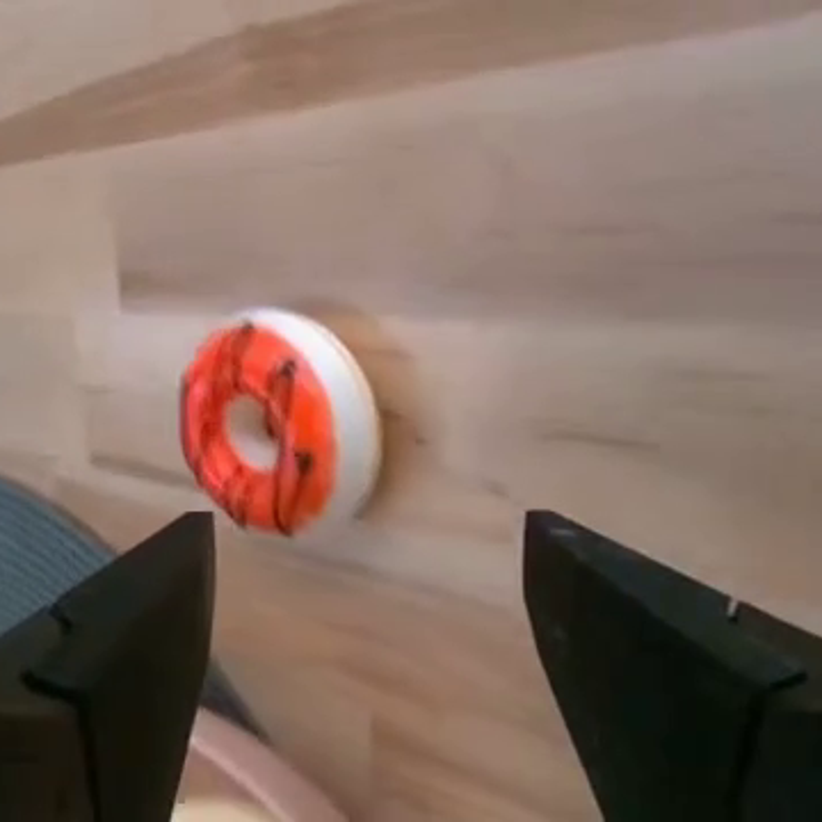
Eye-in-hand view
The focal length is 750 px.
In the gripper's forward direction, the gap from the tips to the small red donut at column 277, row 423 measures 5.5cm.
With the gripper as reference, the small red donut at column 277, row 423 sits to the left.
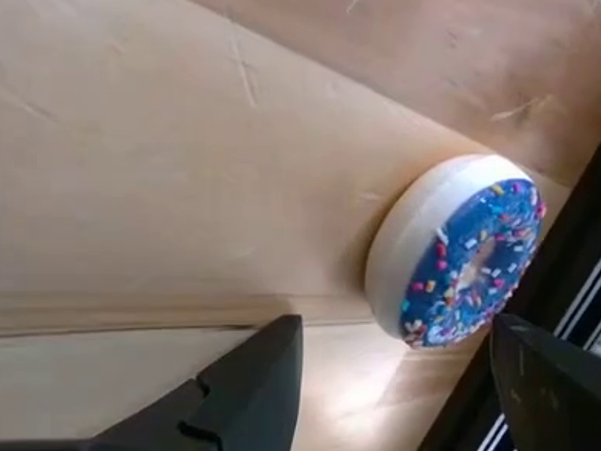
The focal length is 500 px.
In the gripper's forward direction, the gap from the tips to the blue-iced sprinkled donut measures 1.3cm.
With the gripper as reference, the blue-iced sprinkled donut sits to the right.
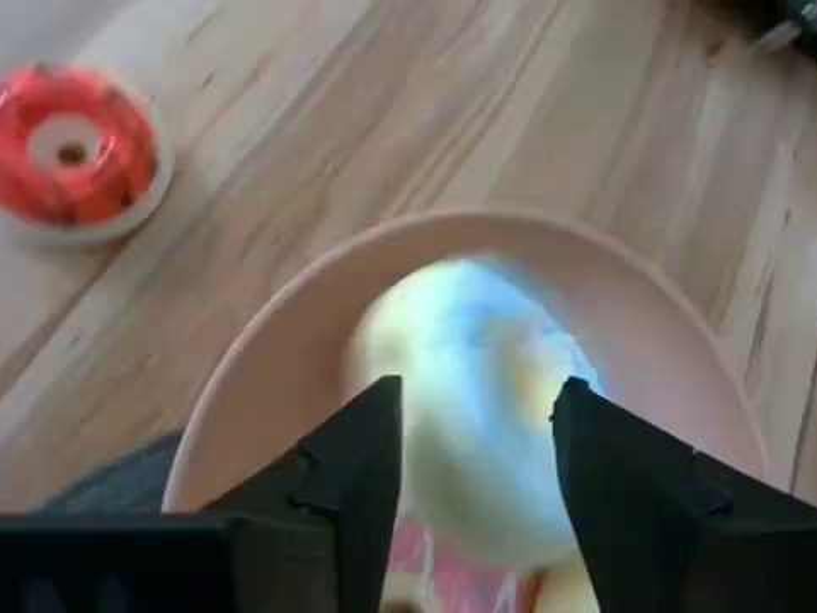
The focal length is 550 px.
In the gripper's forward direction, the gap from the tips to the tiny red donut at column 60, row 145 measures 5.3cm.
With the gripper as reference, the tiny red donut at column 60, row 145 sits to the left.
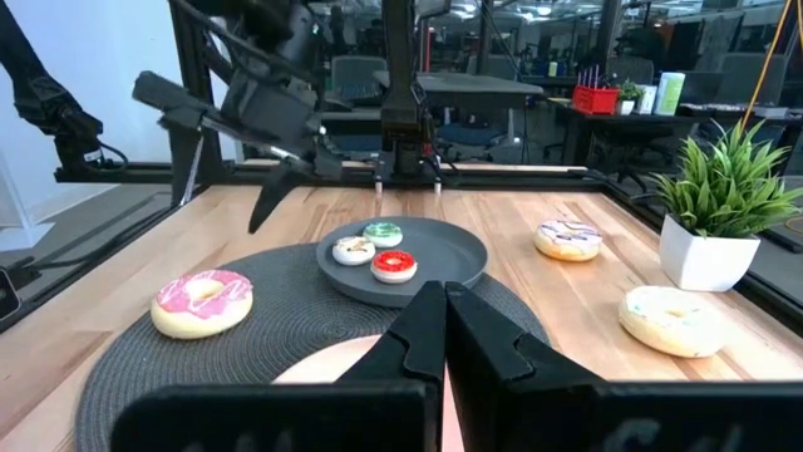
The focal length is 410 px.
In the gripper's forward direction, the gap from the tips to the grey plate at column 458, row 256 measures 35.4cm.
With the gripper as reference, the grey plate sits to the right.
